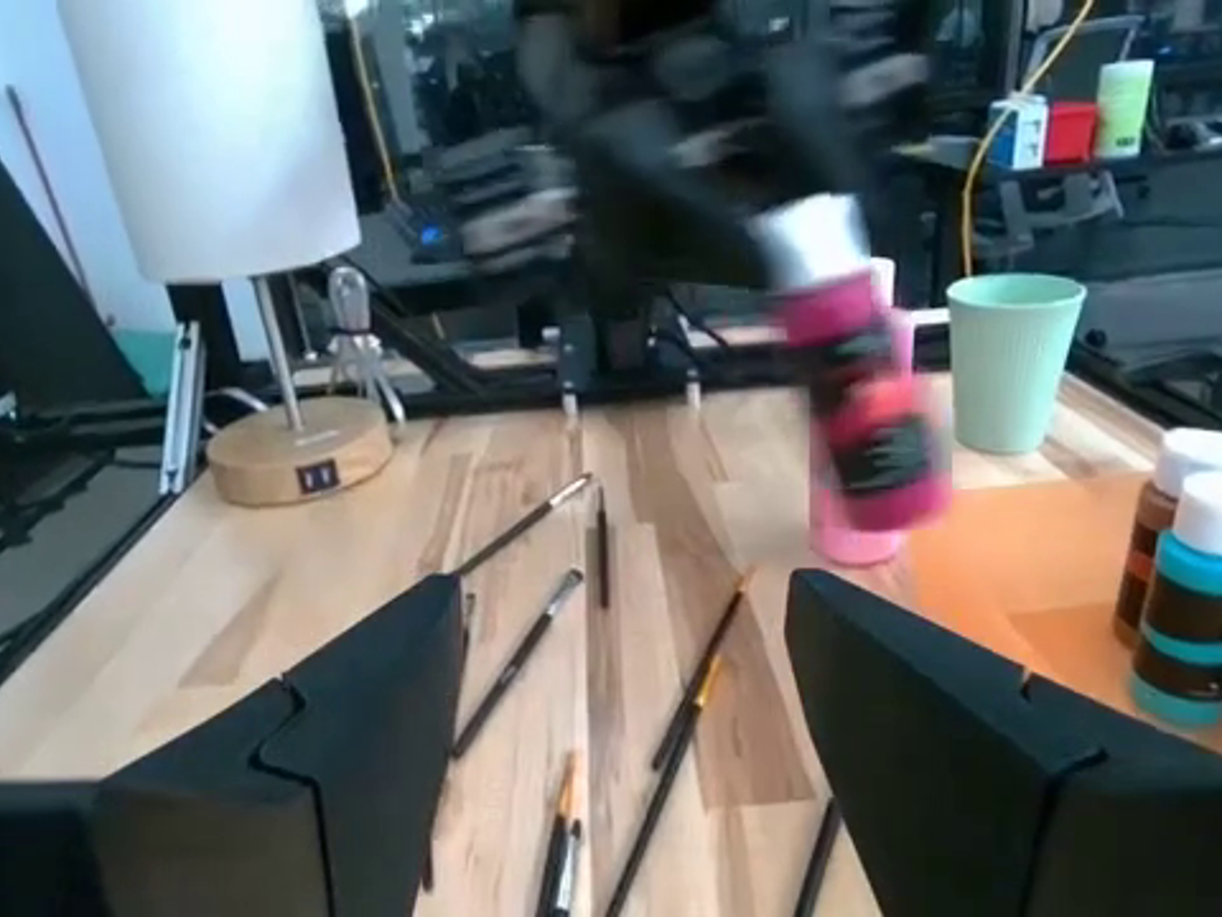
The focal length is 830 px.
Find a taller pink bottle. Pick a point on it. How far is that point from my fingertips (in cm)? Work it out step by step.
Where the fingertips would meet: at (641, 599), depth ~ 10.9 cm
Taller pink bottle: at (869, 406), depth ~ 23.5 cm
Forward = object depth - fingertip depth = 23.5 - 10.9 = 12.6 cm
Right of the fingertips ~ 7.7 cm
Down from the fingertips ~ -3.4 cm
Straight-line distance = sqrt(forward**2 + right**2 + down**2) = sqrt(12.6**2 + 7.7**2 + (-3.4)**2) = 15.2 cm
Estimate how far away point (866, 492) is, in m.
0.243
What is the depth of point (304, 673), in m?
0.075
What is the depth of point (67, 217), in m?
3.061
